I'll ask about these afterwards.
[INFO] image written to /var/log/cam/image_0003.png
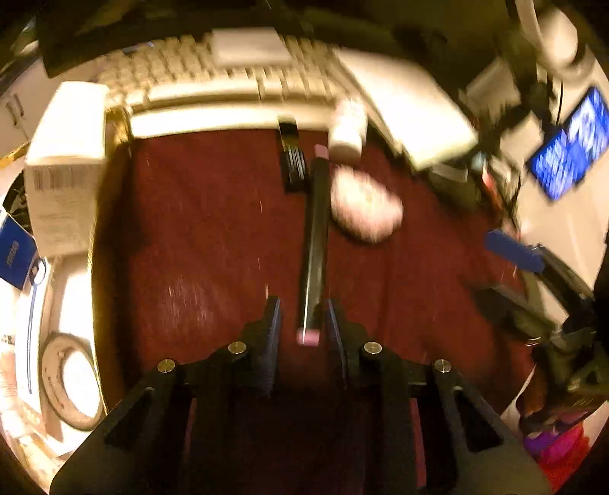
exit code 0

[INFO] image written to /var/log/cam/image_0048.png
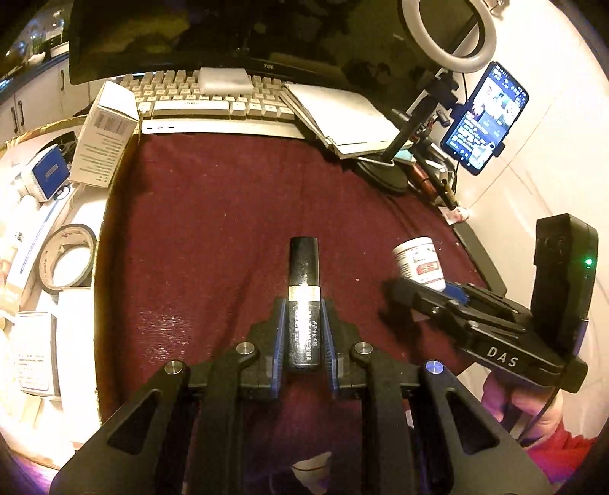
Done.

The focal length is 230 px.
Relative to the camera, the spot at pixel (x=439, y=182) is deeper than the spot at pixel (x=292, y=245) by 20.3 centimetres.
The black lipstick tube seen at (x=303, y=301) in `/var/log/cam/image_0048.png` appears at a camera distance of 11.2 centimetres.
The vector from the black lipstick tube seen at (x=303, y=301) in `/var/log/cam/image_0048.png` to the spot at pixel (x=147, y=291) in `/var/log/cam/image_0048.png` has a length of 10.7 centimetres.
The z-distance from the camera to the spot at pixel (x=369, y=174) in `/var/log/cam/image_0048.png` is 30.1 centimetres.
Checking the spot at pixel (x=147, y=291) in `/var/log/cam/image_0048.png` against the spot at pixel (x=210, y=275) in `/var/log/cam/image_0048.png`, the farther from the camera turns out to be the spot at pixel (x=210, y=275) in `/var/log/cam/image_0048.png`.
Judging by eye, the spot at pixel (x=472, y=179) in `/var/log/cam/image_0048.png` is 36.5 centimetres from the camera.
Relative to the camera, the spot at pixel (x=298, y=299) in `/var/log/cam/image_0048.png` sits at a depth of 11.3 centimetres.
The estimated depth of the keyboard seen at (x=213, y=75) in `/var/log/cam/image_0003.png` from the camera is 16.9 centimetres.
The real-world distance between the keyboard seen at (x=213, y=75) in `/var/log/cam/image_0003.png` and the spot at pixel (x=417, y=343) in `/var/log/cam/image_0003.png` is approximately 29.6 centimetres.
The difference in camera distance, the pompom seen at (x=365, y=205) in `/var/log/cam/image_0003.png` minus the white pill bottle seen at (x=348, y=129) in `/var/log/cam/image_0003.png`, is -3.1 centimetres.
